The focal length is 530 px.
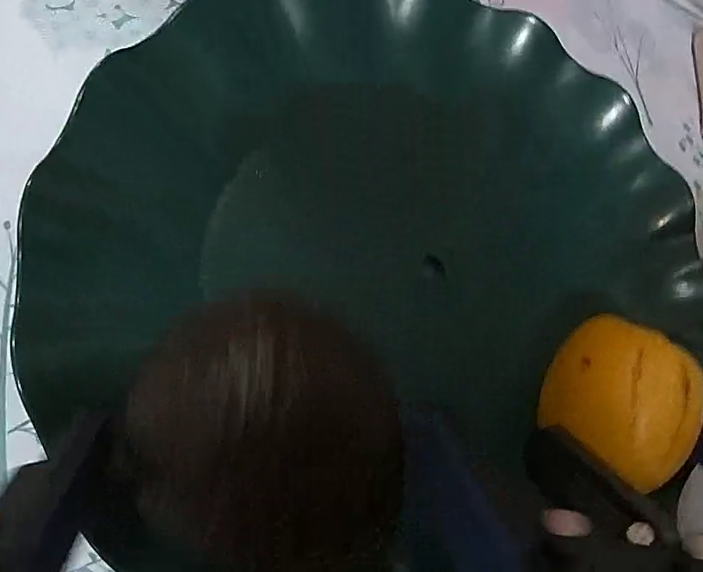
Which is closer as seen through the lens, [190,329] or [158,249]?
[190,329]

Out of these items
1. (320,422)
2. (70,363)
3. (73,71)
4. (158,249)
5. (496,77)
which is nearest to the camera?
(320,422)

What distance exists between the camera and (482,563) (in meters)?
0.08

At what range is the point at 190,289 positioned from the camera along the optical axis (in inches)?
5.82

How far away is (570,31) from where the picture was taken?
0.24 metres

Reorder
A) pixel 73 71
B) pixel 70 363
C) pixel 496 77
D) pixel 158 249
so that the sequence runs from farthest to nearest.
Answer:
pixel 496 77 → pixel 73 71 → pixel 158 249 → pixel 70 363

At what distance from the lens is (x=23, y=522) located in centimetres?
6.6

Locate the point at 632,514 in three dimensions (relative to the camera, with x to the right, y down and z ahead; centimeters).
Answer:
(6.6, 5.1, 10.1)

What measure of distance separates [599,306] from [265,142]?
0.13 meters

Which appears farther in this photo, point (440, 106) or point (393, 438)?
point (440, 106)

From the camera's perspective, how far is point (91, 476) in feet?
0.29

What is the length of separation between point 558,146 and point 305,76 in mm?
103

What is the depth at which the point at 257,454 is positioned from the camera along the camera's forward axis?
92 millimetres

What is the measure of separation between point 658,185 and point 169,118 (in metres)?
0.19

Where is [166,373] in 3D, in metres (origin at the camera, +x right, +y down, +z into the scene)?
(-0.035, 0.017, 0.097)

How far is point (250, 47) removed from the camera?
0.17 metres

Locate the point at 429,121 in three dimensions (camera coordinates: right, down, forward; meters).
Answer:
(0.030, -0.060, 0.188)

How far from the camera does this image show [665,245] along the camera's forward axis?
0.19 m

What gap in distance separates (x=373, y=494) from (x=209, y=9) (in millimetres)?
157

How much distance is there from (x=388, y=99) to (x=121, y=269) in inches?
4.41

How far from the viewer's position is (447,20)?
191 millimetres

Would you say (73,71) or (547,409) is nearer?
(547,409)

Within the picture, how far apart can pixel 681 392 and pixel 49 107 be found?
0.22 metres
